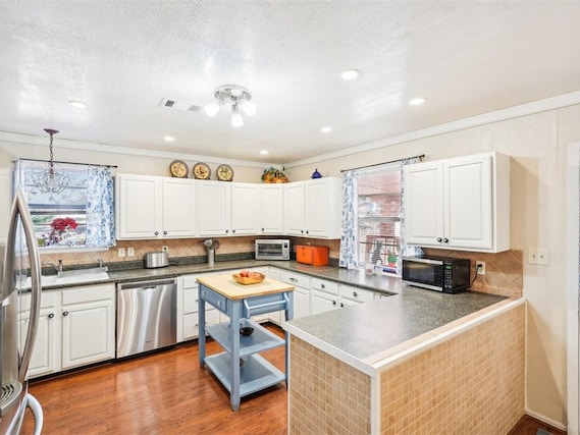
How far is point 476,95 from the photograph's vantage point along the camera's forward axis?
87.3 inches

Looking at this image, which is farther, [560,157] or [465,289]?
[465,289]

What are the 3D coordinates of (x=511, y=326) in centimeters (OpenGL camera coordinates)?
(162, -80, -226)

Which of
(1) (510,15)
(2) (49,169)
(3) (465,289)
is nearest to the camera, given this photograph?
(1) (510,15)

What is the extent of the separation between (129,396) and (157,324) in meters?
0.90

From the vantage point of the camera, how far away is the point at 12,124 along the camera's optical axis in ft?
9.53

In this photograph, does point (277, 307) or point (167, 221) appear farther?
point (167, 221)

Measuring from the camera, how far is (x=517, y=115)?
96.1 inches

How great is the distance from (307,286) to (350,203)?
1155mm

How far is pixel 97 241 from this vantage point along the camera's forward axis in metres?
3.62

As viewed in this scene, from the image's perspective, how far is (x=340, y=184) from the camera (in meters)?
4.00

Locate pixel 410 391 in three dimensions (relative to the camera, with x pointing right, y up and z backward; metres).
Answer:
(0.59, -0.85, -1.51)

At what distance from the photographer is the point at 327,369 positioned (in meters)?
1.60

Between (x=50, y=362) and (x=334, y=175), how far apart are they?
3680 mm

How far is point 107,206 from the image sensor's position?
12.0 ft

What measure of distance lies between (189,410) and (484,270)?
2714 mm

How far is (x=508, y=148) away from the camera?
8.23ft

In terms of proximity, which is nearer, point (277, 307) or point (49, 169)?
point (277, 307)

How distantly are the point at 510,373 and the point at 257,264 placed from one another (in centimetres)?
298

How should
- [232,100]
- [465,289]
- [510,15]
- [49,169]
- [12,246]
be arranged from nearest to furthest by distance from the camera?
[12,246] → [510,15] → [232,100] → [465,289] → [49,169]

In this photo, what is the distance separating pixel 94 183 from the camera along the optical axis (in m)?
3.63

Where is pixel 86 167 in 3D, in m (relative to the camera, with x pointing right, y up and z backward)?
(-2.37, 0.58, -3.63)

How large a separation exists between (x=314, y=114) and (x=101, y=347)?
3145mm
